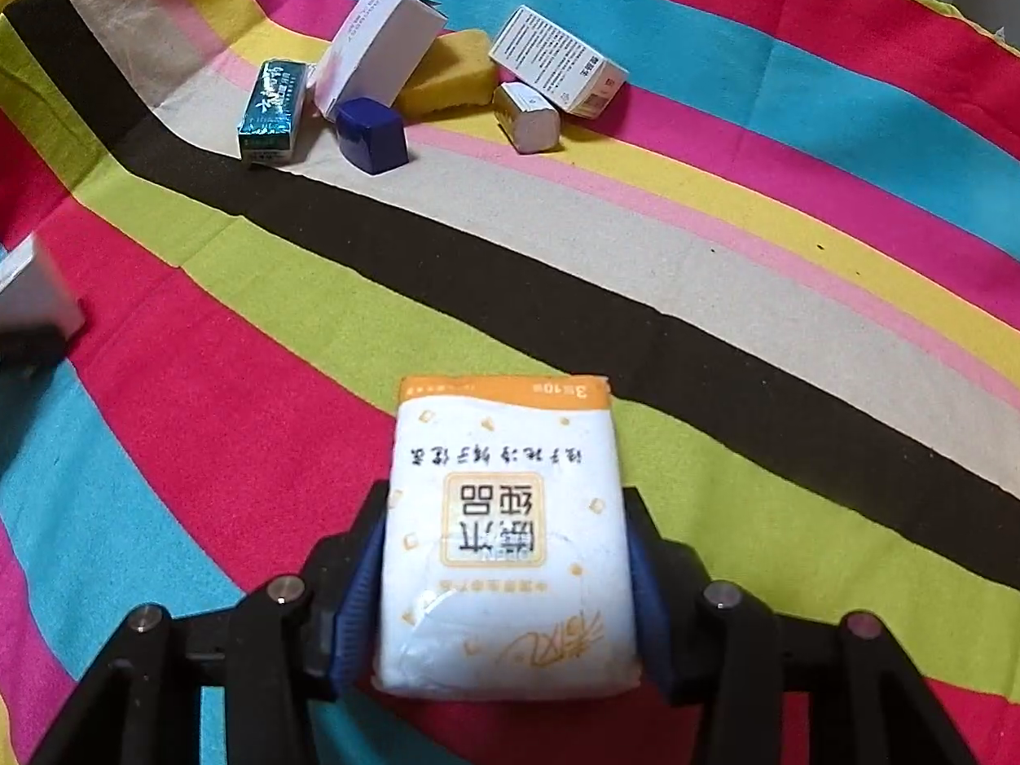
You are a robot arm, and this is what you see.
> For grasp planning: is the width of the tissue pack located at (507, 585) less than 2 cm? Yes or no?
No.
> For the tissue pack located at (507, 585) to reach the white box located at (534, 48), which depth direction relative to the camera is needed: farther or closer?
Farther.
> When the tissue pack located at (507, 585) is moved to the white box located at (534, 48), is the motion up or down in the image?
Up.
